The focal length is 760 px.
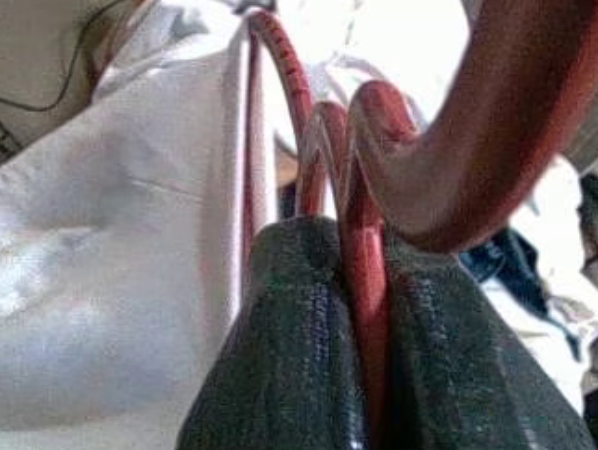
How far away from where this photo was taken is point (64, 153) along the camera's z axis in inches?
11.71

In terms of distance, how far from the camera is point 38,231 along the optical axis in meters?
0.29

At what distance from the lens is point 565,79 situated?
1.85 inches

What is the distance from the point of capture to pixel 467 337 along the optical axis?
0.07 m

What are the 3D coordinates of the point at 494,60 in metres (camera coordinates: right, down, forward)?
(0.013, -0.011, 0.049)

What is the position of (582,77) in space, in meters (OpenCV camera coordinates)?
(0.018, -0.009, 0.047)

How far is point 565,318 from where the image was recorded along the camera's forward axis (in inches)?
23.07

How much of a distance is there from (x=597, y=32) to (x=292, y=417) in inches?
1.39

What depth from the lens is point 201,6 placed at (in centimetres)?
47.0

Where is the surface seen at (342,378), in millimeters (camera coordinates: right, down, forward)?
(4, 13, 64)

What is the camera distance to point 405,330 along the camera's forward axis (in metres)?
0.07

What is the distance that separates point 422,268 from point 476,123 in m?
0.03

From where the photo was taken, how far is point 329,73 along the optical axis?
18.28 inches

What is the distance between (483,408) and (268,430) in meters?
0.02

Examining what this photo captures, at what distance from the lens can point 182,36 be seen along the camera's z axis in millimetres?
455
